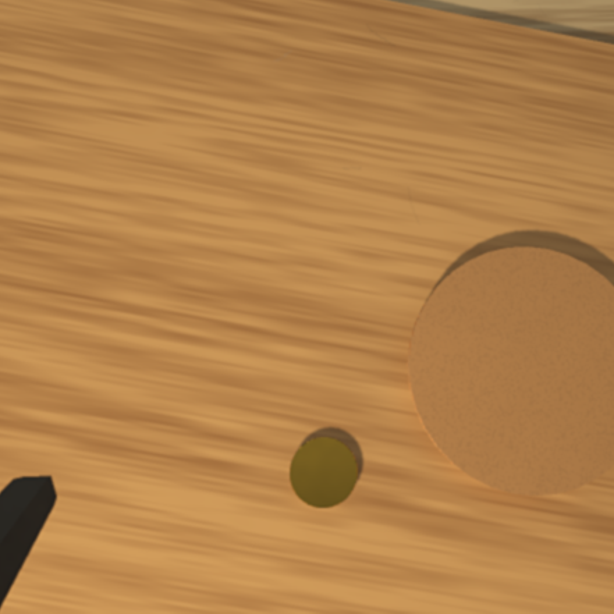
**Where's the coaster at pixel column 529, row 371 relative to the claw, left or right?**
right

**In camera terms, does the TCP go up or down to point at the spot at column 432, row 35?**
up

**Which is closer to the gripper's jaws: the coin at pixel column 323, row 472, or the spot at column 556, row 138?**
the coin at pixel column 323, row 472

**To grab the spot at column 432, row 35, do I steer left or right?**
right

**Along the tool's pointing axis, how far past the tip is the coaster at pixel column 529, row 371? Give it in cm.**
8.6 cm

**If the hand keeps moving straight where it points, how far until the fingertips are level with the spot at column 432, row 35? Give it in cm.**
16.4 cm

